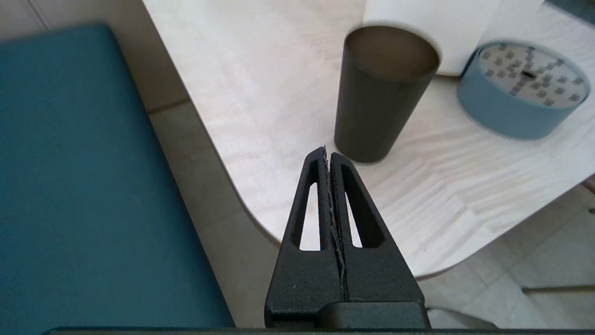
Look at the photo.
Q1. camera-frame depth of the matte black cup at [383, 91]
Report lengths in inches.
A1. Somewhere near 9.3 inches.

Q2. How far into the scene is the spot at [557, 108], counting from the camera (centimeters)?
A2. It's 31.8 centimeters away.

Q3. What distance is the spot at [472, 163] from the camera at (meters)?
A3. I'd say 0.332 meters.

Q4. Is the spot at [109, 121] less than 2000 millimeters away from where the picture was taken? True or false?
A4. True

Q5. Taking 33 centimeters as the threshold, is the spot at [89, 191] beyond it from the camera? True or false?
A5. True

